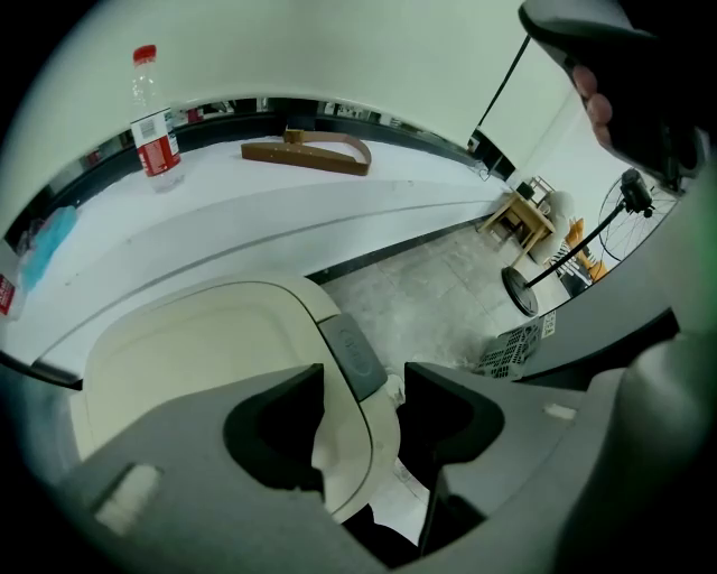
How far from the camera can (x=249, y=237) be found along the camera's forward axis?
0.852 ft

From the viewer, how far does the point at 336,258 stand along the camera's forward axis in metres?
0.506

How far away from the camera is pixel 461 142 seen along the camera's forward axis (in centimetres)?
72.3

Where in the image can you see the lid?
[202, 348]

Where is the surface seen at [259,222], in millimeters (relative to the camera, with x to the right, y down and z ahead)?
(-169, -107, 250)

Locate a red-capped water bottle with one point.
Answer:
(154,130)

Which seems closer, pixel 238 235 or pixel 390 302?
pixel 238 235

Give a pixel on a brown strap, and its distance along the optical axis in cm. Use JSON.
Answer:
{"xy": [309, 154], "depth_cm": 25.9}

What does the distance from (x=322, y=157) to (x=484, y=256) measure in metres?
1.215

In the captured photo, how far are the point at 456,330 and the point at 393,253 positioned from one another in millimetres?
437

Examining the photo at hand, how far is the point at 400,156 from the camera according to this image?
484 mm

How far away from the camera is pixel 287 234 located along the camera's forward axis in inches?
12.28

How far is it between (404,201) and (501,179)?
2.125 meters

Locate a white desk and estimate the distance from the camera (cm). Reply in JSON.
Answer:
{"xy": [280, 202], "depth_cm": 24.4}

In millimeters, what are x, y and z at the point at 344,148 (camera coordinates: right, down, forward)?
(-42, -371, 381)

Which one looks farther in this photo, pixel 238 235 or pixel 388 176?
pixel 388 176

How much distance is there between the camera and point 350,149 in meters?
0.385

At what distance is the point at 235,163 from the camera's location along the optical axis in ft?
0.772

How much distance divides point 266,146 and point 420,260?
750mm

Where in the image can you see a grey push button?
(356,352)

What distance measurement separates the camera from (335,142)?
397mm

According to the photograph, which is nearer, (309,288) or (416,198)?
(309,288)
